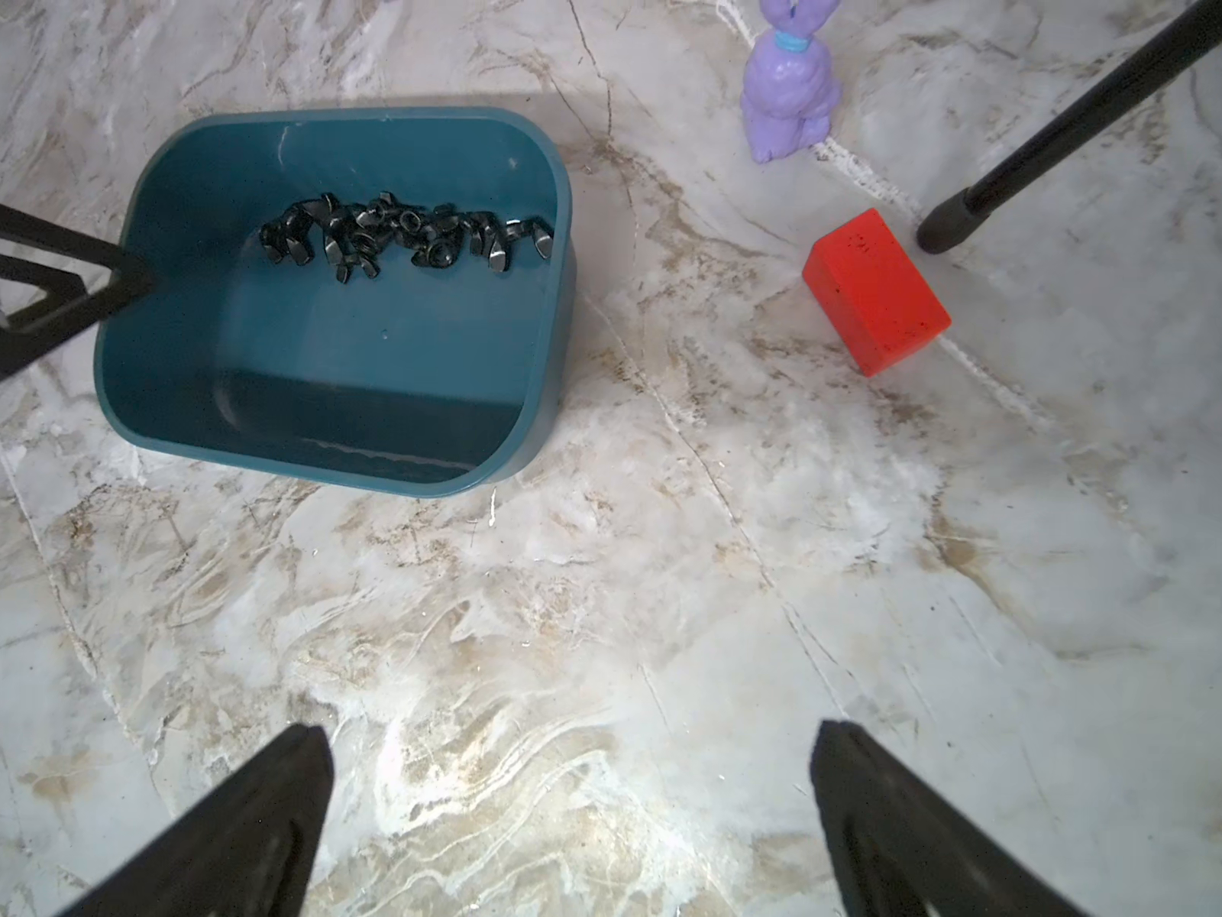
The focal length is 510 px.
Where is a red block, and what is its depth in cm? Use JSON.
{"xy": [874, 290], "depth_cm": 21.3}
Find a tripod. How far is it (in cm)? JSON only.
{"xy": [1043, 136], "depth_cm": 18.1}
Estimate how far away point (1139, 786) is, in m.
0.195
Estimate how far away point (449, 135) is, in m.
0.240
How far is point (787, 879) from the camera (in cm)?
21.8
